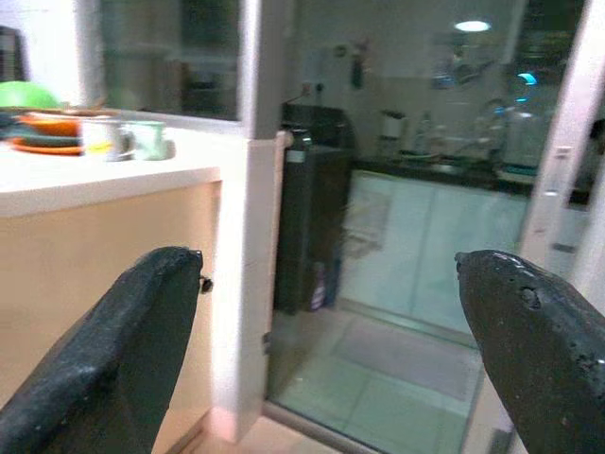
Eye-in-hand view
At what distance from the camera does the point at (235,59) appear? 36.1 inches.
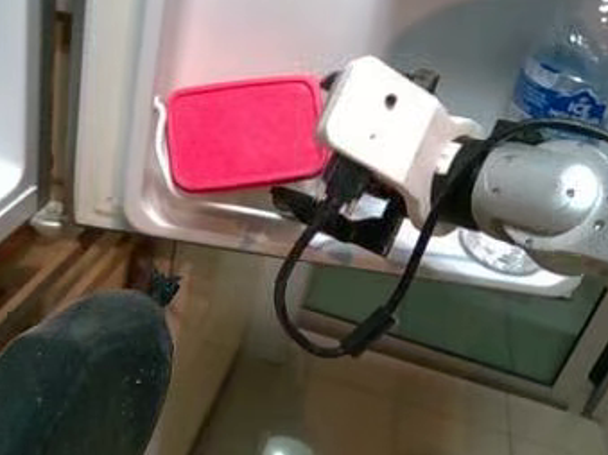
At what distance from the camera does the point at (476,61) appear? 16.4 inches.
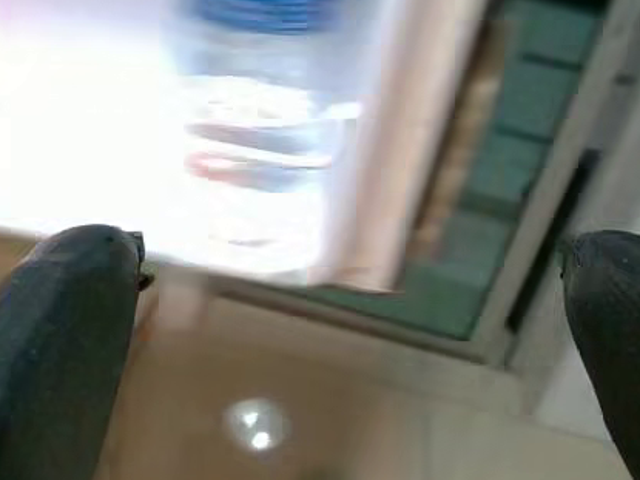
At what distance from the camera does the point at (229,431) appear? 38.8 inches.
